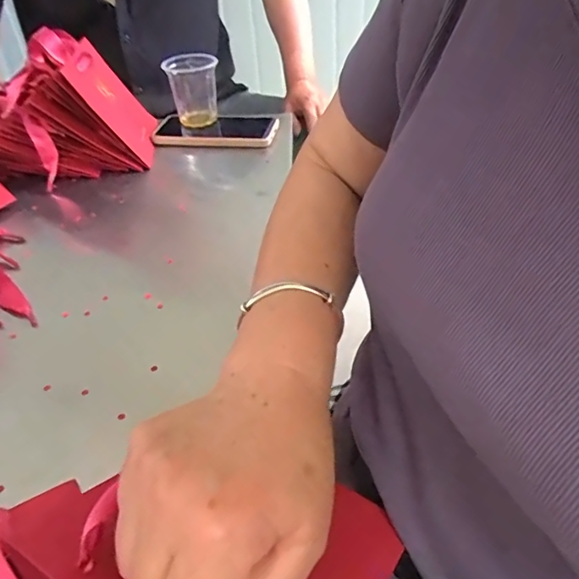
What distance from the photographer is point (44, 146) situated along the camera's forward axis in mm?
566

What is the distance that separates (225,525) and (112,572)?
6.7 centimetres

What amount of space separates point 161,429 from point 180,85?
587mm

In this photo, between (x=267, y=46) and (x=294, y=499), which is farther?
(x=267, y=46)

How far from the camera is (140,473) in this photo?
0.191m

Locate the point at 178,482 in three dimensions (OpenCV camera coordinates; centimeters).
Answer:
(-4.1, 7.1, 17.8)

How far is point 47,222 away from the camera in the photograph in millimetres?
531

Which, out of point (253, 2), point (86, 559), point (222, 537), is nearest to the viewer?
point (222, 537)

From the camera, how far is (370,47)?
1.004 feet

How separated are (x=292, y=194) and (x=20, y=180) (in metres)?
0.437

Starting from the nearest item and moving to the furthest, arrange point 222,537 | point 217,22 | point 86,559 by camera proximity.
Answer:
point 222,537 → point 86,559 → point 217,22

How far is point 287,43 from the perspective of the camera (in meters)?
1.040

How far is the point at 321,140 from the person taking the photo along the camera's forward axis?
33.6 centimetres

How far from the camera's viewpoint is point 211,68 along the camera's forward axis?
64.3 centimetres

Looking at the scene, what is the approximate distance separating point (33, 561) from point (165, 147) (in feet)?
1.807

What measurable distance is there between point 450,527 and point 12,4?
124.3cm

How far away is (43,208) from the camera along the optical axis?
1.785ft

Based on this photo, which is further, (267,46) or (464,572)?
(267,46)

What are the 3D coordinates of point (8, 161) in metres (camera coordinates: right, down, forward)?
(-0.340, -0.155, 0.582)

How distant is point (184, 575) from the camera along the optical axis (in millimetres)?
168

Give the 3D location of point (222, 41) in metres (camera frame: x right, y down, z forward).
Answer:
(-0.154, -0.567, 1.103)

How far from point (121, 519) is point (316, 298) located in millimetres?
141

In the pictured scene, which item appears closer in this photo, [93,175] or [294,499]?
[294,499]
